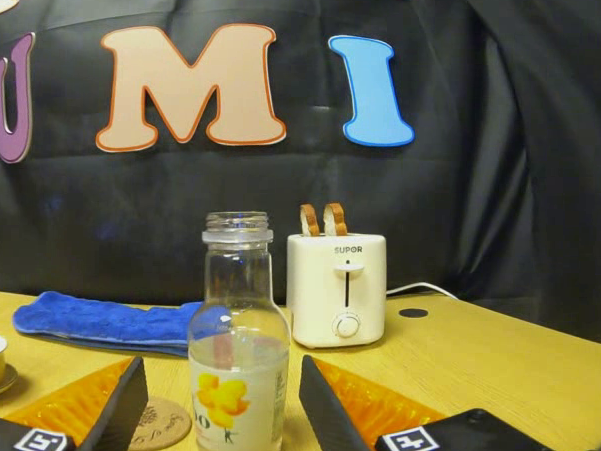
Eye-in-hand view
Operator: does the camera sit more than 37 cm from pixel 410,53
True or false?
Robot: true
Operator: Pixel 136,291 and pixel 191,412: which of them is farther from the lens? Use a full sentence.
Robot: Between pixel 136,291 and pixel 191,412, the more distant from the lens is pixel 136,291.
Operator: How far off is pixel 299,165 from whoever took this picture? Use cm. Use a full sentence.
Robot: From the lens, pixel 299,165 is about 70.7 cm away.
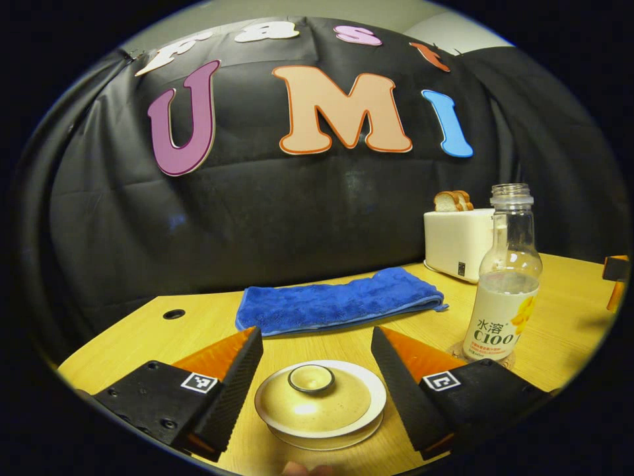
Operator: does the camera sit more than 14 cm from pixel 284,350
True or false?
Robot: true
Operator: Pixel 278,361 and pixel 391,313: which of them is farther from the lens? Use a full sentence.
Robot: Between pixel 278,361 and pixel 391,313, the more distant from the lens is pixel 391,313.
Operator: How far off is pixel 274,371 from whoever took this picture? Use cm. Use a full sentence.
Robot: From the lens, pixel 274,371 is about 18.9 cm away.
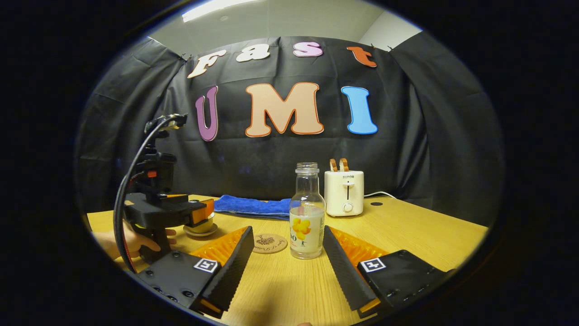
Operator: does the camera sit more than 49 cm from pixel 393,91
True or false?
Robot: true
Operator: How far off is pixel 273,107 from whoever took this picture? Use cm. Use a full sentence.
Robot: From the lens, pixel 273,107 is about 75.0 cm away.
